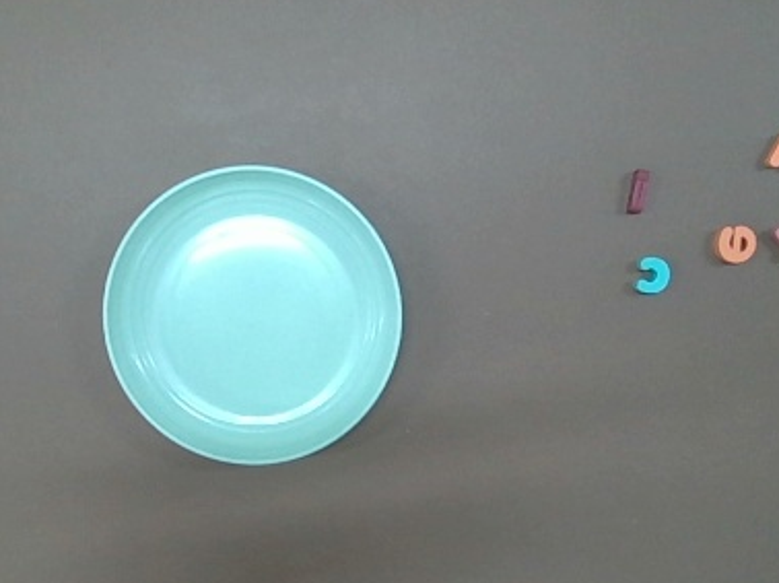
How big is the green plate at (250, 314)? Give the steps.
Real size ≈ 19.8 cm
Opposite edges: (104, 316), (402, 316)
Size in pixels = 402 - 104 = 298 px
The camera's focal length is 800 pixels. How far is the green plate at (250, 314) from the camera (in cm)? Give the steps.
Distance = focal length · real size / size in pixels = 800 · 19.8 / 298 = 53.2 cm
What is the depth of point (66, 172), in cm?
53.9
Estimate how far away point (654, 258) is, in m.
0.545
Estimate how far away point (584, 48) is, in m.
0.526
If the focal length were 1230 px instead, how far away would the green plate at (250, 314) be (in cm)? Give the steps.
Distance = focal length · real size / size in pixels = 1230 · 19.8 / 298 = 81.7 cm
